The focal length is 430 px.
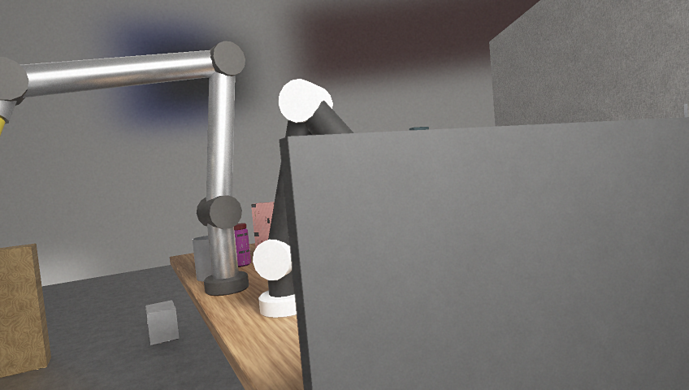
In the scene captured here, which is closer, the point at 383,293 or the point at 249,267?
the point at 383,293

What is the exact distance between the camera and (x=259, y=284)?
1068mm

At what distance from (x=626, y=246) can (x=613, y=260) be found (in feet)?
0.087

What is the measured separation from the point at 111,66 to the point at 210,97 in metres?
0.211

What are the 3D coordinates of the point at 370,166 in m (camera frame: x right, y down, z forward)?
(0.021, -0.022, 0.339)

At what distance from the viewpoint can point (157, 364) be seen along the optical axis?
7.804 ft

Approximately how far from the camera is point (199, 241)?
115.4cm

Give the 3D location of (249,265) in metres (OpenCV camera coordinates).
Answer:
(-0.289, 0.215, 1.321)

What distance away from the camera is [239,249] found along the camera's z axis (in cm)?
129.7

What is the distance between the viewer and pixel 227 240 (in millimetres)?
1016

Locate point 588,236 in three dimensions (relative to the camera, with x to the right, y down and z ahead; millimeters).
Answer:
(260, 45, 461)

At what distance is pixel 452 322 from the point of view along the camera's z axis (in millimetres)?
378

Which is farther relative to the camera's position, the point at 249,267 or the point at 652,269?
the point at 249,267

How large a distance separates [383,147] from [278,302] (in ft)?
1.741

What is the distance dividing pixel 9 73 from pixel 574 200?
3.102ft

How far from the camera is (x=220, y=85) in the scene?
3.324 ft

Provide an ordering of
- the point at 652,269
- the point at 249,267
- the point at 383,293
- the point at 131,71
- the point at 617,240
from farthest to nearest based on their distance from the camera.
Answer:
the point at 249,267 → the point at 131,71 → the point at 652,269 → the point at 617,240 → the point at 383,293

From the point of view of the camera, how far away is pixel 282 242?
0.804 metres

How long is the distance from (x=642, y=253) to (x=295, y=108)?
0.552 metres

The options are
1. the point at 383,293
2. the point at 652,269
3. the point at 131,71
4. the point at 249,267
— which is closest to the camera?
the point at 383,293

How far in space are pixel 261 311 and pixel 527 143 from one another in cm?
59.0

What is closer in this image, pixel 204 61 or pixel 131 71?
pixel 131 71

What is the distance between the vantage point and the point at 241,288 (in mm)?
1015
